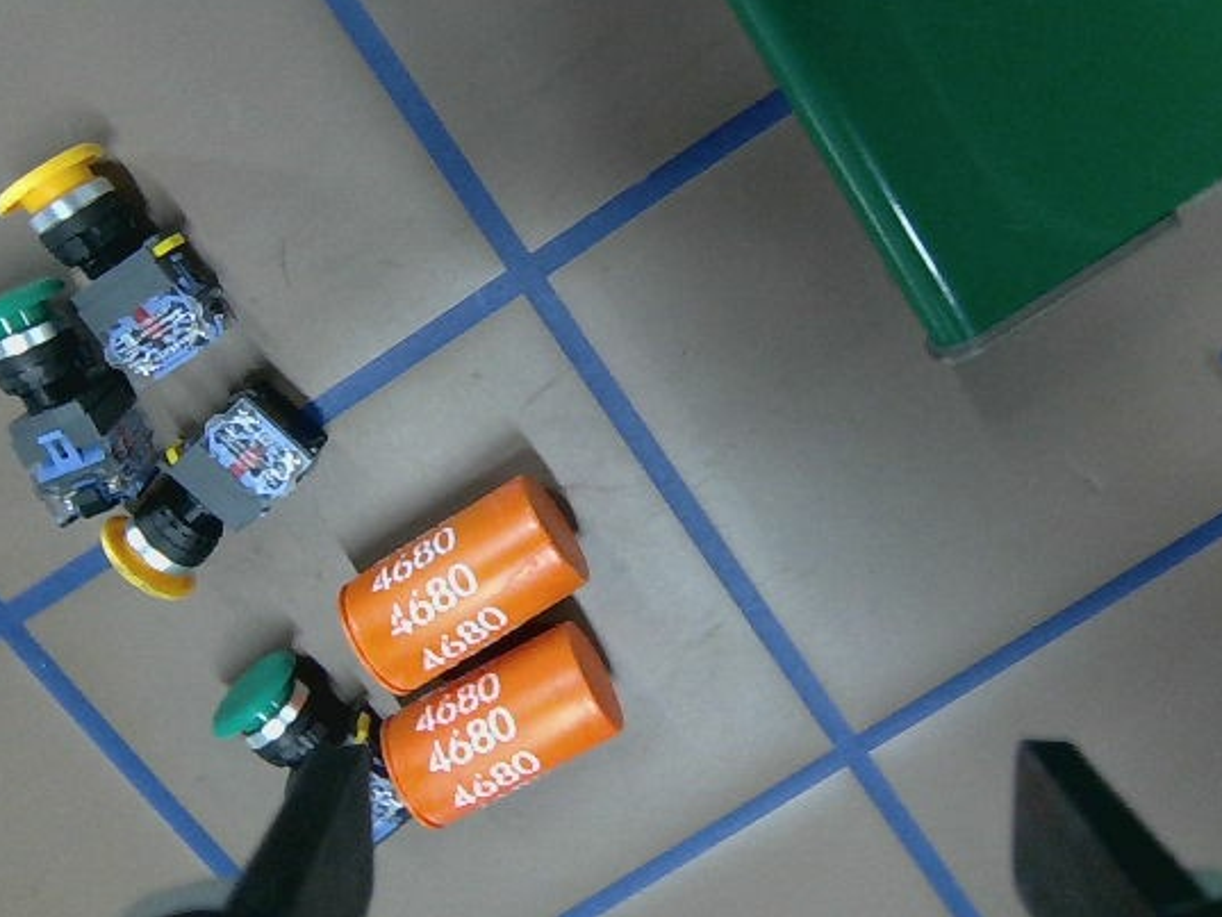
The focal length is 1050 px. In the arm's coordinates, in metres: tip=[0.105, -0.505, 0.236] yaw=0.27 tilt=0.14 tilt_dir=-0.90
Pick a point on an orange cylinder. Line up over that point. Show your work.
Orange cylinder: at (506, 556)
Going straight down, the gripper lands at: (614, 382)
Error right in the image: about -0.040 m
Error up in the image: about -0.049 m
Image right, in the arm's axes = (cos(yaw), sin(yaw)) = (cos(0.27), sin(0.27)) = (0.964, 0.267)
Image up, in the arm's axes = (-sin(yaw), cos(yaw)) = (-0.267, 0.964)
Move = error right * image right + error up * image up = -0.040 * (0.964, 0.267) + (-0.049) * (-0.267, 0.964) = (-0.025, -0.058) m
New position = tip + move = (0.105, -0.505) + (-0.025, -0.058) = (0.080, -0.563) m
Length of the move = sqrt((-0.025)^2 + (-0.058)^2) = 0.063 m
Already lined up (within 0.02 m)? 0.063 >= 0.02, so no
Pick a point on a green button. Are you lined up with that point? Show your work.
Green button: at (258, 697)
Going straight down, the gripper lands at: (614, 382)
Error right in the image: about -0.132 m
Error up in the image: about -0.107 m
Image right, in the arm's axes = (cos(yaw), sin(yaw)) = (cos(0.27), sin(0.27)) = (0.964, 0.267)
Image up, in the arm's axes = (-sin(yaw), cos(yaw)) = (-0.267, 0.964)
Move = error right * image right + error up * image up = -0.132 * (0.964, 0.267) + (-0.107) * (-0.267, 0.964) = (-0.099, -0.138) m
New position = tip + move = (0.105, -0.505) + (-0.099, -0.138) = (0.006, -0.643) m
Length of the move = sqrt((-0.099)^2 + (-0.138)^2) = 0.170 m
Lined up (within 0.02 m)? 0.170 >= 0.02, so no
